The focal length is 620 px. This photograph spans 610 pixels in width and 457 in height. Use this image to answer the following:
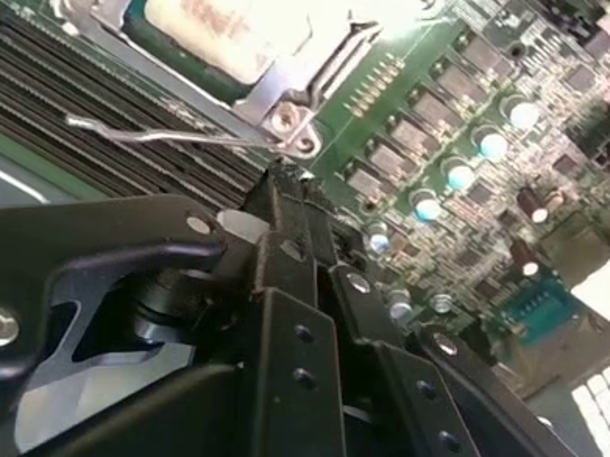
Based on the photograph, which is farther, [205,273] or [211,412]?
[205,273]

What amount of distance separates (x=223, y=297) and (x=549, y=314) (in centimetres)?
16.0

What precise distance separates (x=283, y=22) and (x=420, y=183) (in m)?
0.072

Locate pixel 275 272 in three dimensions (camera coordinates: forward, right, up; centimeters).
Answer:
(11.1, -0.5, -0.8)

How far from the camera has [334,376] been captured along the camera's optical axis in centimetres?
8.7

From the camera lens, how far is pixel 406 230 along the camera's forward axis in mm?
222

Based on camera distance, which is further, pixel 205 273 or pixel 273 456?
pixel 205 273

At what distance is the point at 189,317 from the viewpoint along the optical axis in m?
0.108

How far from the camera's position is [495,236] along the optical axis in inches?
8.84

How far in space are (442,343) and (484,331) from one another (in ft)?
0.421

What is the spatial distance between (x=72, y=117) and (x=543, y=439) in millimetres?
159

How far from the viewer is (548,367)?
0.744 feet

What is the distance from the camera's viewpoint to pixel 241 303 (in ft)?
0.352

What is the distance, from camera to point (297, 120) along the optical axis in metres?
0.191

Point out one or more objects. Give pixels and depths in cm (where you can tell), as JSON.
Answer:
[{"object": "cpu cover", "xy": [286, 69], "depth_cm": 18.2}, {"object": "raised wire locking lever", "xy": [161, 134]}]

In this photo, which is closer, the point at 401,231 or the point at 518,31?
the point at 518,31

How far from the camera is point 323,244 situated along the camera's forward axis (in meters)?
0.137

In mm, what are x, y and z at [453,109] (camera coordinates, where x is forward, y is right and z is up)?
(197, 45, 36)
